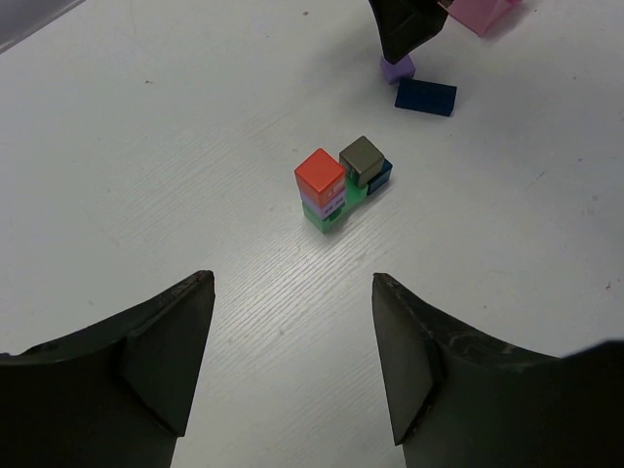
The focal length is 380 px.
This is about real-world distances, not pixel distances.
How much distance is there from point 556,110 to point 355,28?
240 mm

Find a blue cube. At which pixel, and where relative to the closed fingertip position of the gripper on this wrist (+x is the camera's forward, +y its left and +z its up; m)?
(380, 175), offset (0.211, -0.077, 0.075)

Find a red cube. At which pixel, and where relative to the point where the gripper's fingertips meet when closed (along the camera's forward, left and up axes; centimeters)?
(320,173), offset (15.0, -1.7, 6.7)

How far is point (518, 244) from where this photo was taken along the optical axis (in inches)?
14.24

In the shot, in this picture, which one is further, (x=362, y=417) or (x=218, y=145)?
(x=218, y=145)

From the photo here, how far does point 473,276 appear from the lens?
35.6 cm

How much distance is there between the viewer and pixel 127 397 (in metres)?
0.080

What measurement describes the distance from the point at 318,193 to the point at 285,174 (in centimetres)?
11.2

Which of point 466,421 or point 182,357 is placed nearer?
point 466,421

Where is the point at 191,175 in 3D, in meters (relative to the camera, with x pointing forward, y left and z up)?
(0.408, 0.121, 0.066)

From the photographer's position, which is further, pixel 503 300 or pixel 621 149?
pixel 621 149

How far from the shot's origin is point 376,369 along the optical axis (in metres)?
0.339

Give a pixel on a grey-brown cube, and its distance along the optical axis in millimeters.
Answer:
(362,156), 335 millimeters

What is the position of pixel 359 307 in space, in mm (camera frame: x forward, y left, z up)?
(355, -51, -65)

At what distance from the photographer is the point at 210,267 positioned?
1.239 ft

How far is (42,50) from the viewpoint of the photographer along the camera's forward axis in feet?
1.563

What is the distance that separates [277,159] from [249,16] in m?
0.203

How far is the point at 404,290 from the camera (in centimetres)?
12.0

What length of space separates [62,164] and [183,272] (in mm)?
198

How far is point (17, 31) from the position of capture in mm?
503
